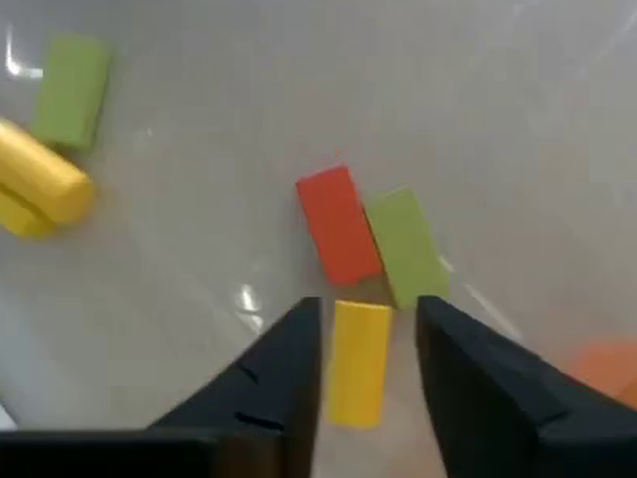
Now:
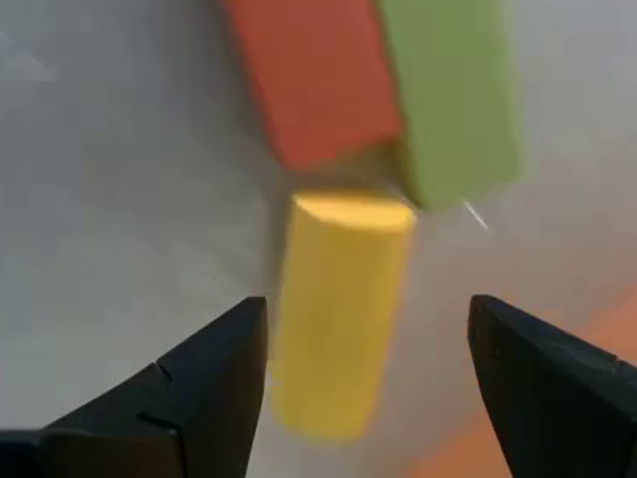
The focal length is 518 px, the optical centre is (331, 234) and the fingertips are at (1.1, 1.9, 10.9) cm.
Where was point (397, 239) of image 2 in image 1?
[382, 312]
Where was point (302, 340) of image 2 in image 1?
[340, 376]
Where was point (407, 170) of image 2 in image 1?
[390, 291]
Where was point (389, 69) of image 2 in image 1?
[376, 245]
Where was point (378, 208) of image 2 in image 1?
[375, 306]
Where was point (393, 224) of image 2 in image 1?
[380, 308]
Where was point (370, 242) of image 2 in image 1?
[367, 313]
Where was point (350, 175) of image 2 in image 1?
[366, 296]
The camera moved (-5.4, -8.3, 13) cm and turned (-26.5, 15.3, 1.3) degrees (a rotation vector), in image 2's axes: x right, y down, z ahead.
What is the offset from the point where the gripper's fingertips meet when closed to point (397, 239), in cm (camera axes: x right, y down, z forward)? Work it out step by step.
Match in image 1: (382, 312)
Lens distortion: small
Without the rotation = (382, 312) rotated by (26.5, -15.3, -1.3) degrees = (238, 65)
Parallax in y = 65 − 239 = -174 px
Pixels from centre = 65 − 234 = -169 px
Depth = (focal length × move down − pixels from centre × move ahead) ÷ parallax = (518 × (-8.3) − (-169) × 13) ÷ (-174) = (-4299.4 − (-2197)) ÷ (-174) = -2102.4 ÷ (-174) = 12.1 cm
Right of the camera = (x − centre x) × depth ÷ focal length = (397 − 331) × 12.1 ÷ 518 = 1.5 cm
Down from the camera = (y − centre y) × depth ÷ focal length = (239 − 234) × 12.1 ÷ 518 = 0.1 cm
From the fingertips = (right, down, depth) − fingertips = (1.5, 0.1, 12.1) − (1.1, 1.9, 10.9) = (0.4, -1.8, 1.2) cm
Would the fingertips close on that exact spot? no
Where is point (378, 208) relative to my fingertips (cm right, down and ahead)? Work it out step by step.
Match in image 1: (375, 306)
Lens distortion: small
Without the rotation = (375, 306) rotated by (26.5, -15.3, -1.3) degrees = (231, 58)
Parallax in y = 58 − 208 = -150 px
Pixels from centre = 58 − 234 = -176 px
Depth = (focal length × move down − pixels from centre × move ahead) ÷ parallax = (518 × (-8.3) − (-176) × 13) ÷ (-150) = (-4299.4 − (-2288)) ÷ (-150) = -2011.4 ÷ (-150) = 13.4 cm
Right of the camera = (x − centre x) × depth ÷ focal length = (378 − 331) × 13.4 ÷ 518 = 1.2 cm
Down from the camera = (y − centre y) × depth ÷ focal length = (208 − 234) × 13.4 ÷ 518 = -0.7 cm
From the fingertips = (right, down, depth) − fingertips = (1.2, -0.7, 13.4) − (1.1, 1.9, 10.9) = (0.1, -2.6, 2.5) cm
Would the fingertips close on that exact spot? no
